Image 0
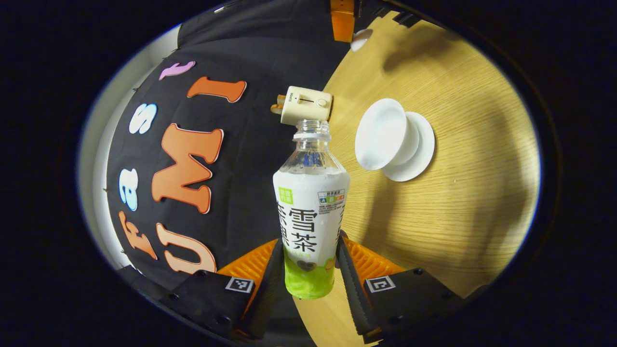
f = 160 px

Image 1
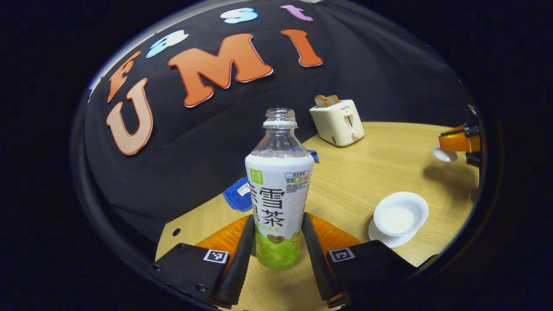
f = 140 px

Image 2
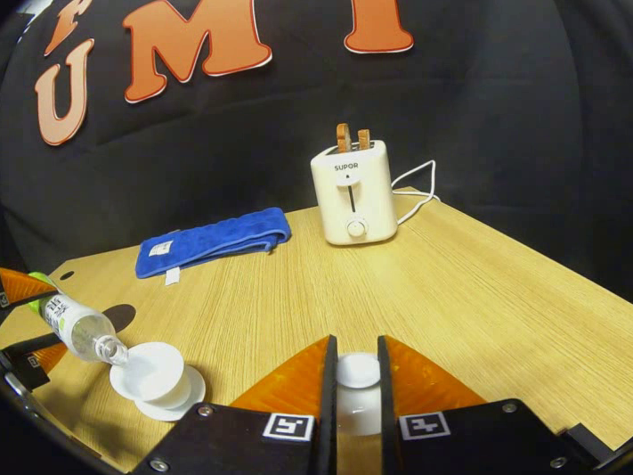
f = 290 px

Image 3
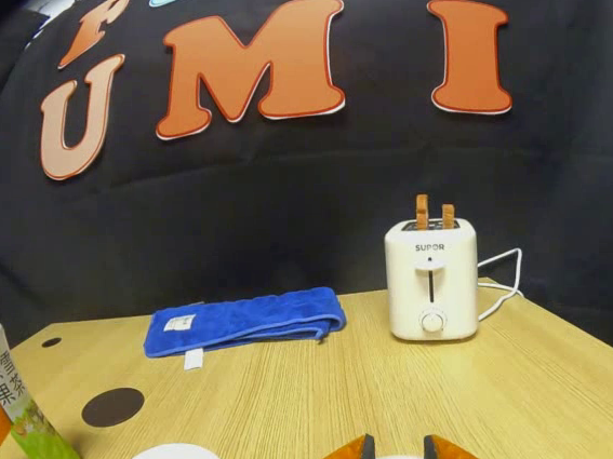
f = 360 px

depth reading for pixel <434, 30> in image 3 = 60.8 cm
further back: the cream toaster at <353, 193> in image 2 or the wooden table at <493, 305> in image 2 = the cream toaster
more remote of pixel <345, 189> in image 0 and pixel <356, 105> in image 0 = pixel <356, 105> in image 0
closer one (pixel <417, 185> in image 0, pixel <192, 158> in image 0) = pixel <417, 185> in image 0
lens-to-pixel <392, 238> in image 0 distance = 16.7 cm
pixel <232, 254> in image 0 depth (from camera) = 56.2 cm
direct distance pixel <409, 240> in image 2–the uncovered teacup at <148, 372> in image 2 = 45.5 cm
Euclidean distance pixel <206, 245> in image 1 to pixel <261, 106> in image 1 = 61.5 cm
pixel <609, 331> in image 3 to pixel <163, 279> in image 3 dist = 105.7 cm
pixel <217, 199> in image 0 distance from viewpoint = 57.1 cm
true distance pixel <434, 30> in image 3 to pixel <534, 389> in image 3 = 77.4 cm
